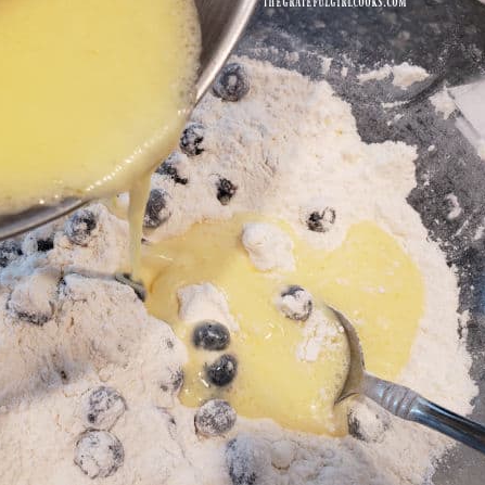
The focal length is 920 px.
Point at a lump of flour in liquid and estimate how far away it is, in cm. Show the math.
Position in the image: (204, 305)
Edges: (177, 293), (237, 322)
Apparent size = sqrt((237 - 177)^2 + (322 - 293)^2) = 67 px
True size: about 2.0 cm
Distance from the camera = focal length * true size / apparent size = 920 * 2.0 / 67 = 27.5 cm
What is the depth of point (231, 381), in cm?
27.4
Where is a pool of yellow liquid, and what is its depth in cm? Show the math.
Position in the image: (278, 336)
Edges: (148, 304), (417, 328)
Apparent size = sqrt((417 - 148)^2 + (328 - 304)^2) = 270 px
True size: about 8.4 cm
Distance from the camera = focal length * true size / apparent size = 920 * 8.4 / 270 = 28.6 cm
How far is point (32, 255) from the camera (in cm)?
28.2
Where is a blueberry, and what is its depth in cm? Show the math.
Position in the image: (99, 454)
Edges: (75, 447), (123, 461)
Apparent size = sqrt((123 - 75)^2 + (461 - 447)^2) = 50 px
True size: about 1.4 cm
Distance from the camera = focal length * true size / apparent size = 920 * 1.4 / 50 = 25.8 cm
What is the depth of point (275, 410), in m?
0.27
